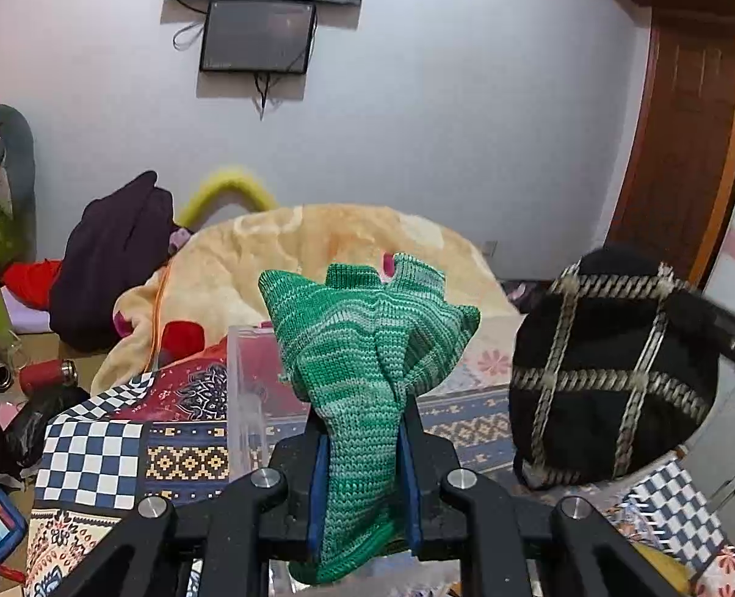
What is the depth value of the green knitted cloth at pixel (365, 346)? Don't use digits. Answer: Four inches
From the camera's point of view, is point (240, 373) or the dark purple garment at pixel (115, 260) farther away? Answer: The dark purple garment at pixel (115, 260)
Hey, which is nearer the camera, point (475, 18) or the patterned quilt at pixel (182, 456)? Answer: The patterned quilt at pixel (182, 456)
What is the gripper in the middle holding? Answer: It is holding a green and white knitted item between its two jaws.
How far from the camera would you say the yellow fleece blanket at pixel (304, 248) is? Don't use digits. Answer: Twenty-nine inches
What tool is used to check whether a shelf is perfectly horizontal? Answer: A spirit level
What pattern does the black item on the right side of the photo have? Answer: It has pale braided-looking bands that cross each other in a grid.
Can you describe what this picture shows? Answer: A room with pale walls, a dark screen mounted high up, a wooden door, and a surface covered in patterned fabric with blankets and clothes piled behind it, seen from above a gripper.
